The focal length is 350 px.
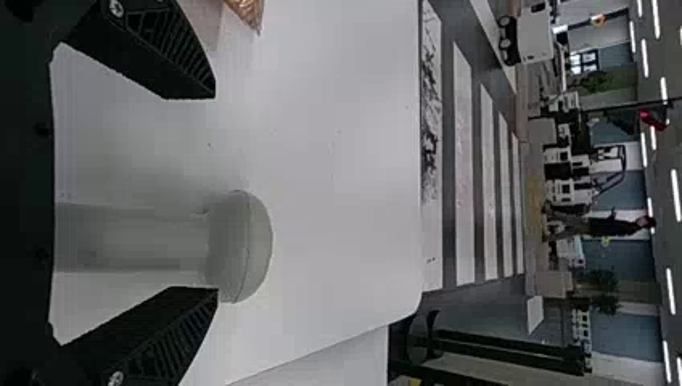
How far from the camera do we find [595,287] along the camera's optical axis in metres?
12.050

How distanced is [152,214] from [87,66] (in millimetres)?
91

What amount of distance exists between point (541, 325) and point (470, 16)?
630.2 cm

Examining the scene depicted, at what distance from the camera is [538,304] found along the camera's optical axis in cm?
672.4

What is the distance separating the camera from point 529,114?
6315mm

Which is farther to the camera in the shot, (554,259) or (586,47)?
(586,47)

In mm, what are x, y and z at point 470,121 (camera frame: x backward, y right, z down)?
(-3620, 1287, -729)

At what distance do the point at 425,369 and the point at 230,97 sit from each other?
4.462 ft

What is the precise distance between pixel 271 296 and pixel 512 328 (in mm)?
5239

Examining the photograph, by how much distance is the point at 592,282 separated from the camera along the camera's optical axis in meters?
12.116

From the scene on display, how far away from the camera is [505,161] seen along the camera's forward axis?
496.4 cm

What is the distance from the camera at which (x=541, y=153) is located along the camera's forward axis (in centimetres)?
714.8

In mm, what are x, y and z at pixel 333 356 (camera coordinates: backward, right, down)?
(-420, -15, 199)

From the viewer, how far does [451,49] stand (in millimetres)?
3225

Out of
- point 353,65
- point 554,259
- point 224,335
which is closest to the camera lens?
point 224,335

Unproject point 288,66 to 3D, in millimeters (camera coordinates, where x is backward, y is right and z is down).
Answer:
(-332, -55, -119)

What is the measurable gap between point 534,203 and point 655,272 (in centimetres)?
857.2

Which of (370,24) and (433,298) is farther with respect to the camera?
(433,298)

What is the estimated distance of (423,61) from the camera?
265.1 centimetres

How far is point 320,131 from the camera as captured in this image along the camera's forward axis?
36.5 centimetres

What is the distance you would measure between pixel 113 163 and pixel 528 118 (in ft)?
23.000

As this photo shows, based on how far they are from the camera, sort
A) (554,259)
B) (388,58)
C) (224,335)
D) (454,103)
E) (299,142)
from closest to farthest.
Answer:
(224,335) < (299,142) < (388,58) < (454,103) < (554,259)
